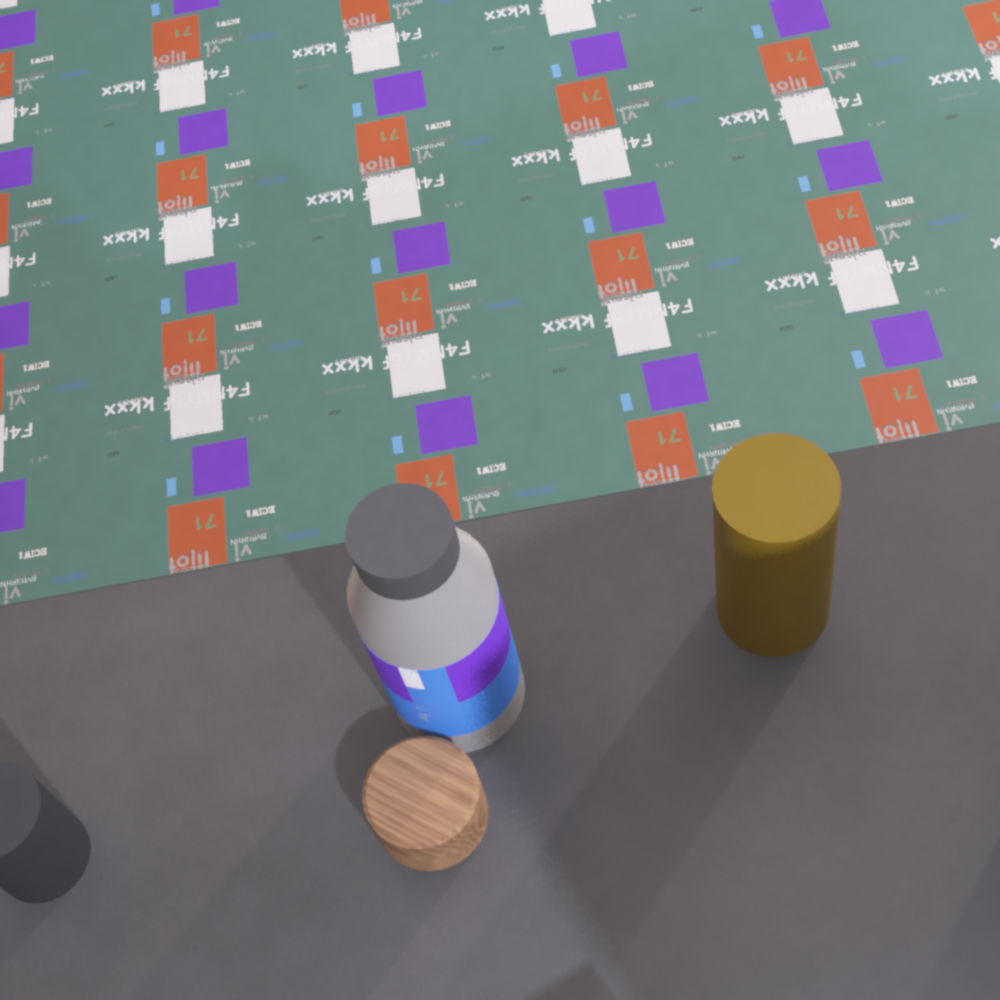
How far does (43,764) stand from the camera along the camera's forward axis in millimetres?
546

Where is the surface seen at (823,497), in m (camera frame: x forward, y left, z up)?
(0.469, -0.093, 0.001)

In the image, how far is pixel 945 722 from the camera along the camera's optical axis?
1.680 ft

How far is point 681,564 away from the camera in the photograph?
0.552 metres

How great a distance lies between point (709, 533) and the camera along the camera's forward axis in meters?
0.557

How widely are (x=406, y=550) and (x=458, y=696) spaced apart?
0.068 m

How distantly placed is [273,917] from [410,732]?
0.072m

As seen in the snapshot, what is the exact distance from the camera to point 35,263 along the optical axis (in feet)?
5.715

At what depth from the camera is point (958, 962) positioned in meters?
0.475

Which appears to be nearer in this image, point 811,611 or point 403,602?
point 403,602

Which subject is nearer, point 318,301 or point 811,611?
point 811,611

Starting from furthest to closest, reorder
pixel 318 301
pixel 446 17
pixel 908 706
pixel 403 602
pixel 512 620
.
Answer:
pixel 446 17, pixel 318 301, pixel 512 620, pixel 908 706, pixel 403 602

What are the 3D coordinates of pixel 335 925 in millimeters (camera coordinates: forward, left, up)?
(505, 51, -132)

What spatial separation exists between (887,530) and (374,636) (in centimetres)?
18.9

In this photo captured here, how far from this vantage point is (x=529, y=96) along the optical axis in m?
1.770

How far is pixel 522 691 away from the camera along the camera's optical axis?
0.531 metres

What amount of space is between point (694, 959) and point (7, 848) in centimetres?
20.7
